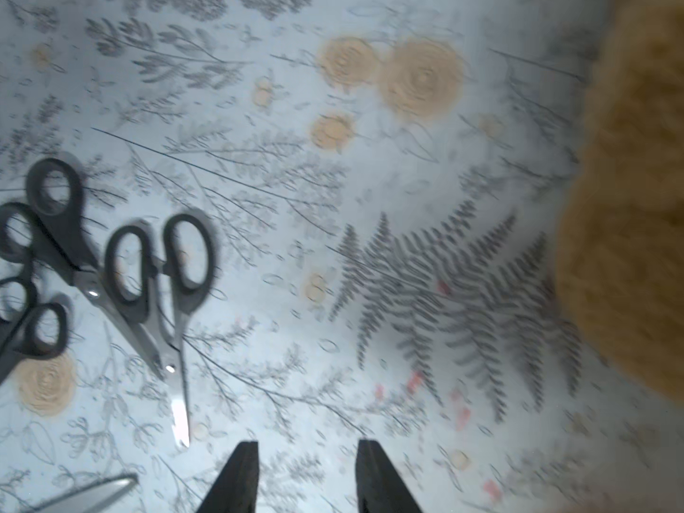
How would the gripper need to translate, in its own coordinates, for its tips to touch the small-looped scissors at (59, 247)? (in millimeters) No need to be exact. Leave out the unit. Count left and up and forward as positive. 144, 19, 108
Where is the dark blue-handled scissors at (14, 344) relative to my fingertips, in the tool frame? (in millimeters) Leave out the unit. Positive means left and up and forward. 167, -26, 83
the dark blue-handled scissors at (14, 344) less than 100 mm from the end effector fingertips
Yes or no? no
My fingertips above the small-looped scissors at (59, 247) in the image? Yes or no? no
